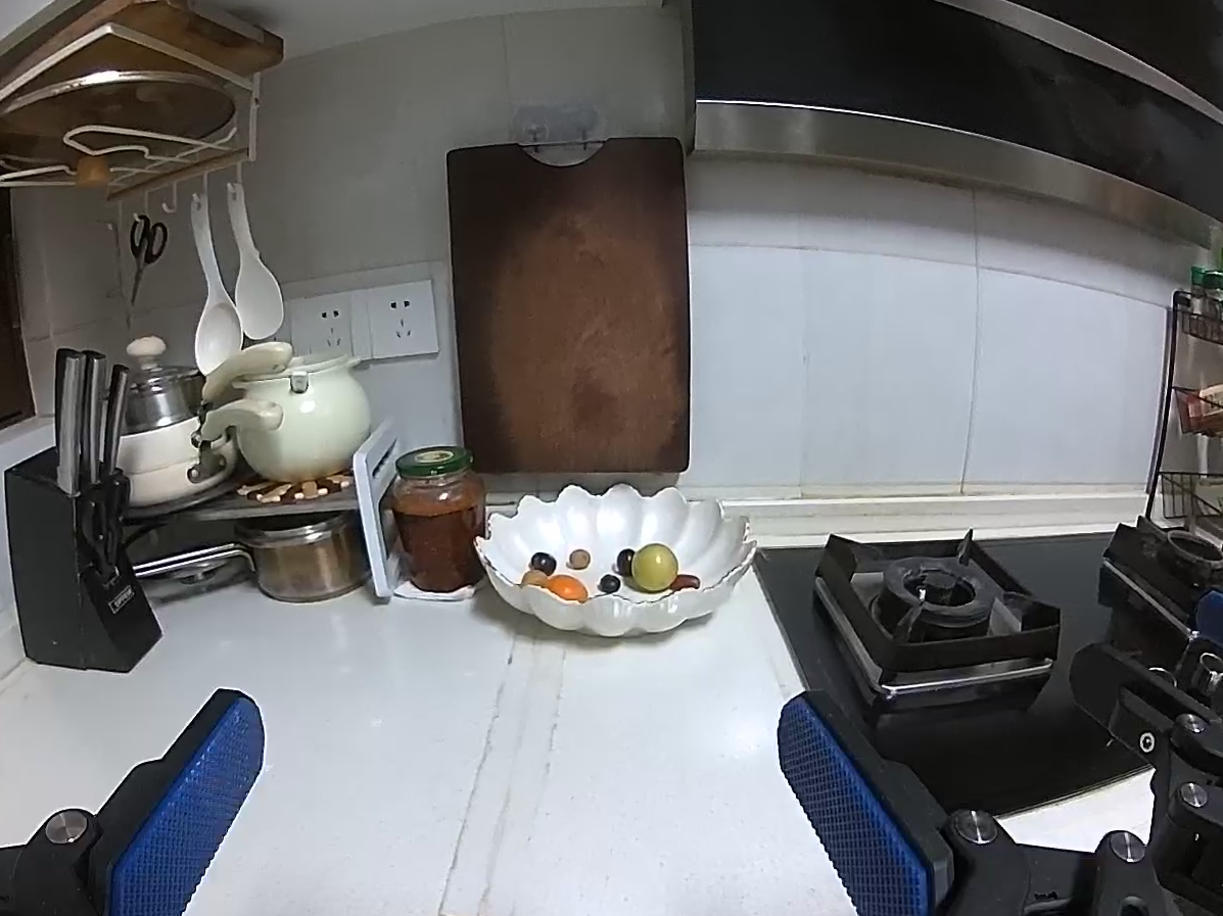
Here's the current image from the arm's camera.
After a quarter turn to the left, which edge would the black gas hob near (1013, 750) be closer to, the top or bottom? -> top
Suppose a light puff of air blows the yellow-green round fruit near (655, 565) slightly toward the camera's right. Do the yellow-green round fruit near (655, 565) and the black gas hob near (1013, 750) end up further apart or closer together? -> closer together
First claim: the black gas hob near (1013, 750) is closer to the camera than the black knife block near (81, 612). Second claim: the black knife block near (81, 612) is closer to the camera than the black gas hob near (1013, 750). Which should be accepted, the second claim or the first claim? -> the first claim
If the photo were a map with north at the top, would the cream kettle near (297, 418) be north of the black knife block near (81, 612)? -> yes
Which would a vertical shutter slit moving right-to-left across the frame expose last, the yellow-green round fruit near (655, 565) or the cream kettle near (297, 418)? -> the cream kettle
Would a line sliding down from the top of the photo reach the black gas hob near (1013, 750) before the black knife block near (81, 612)? -> no
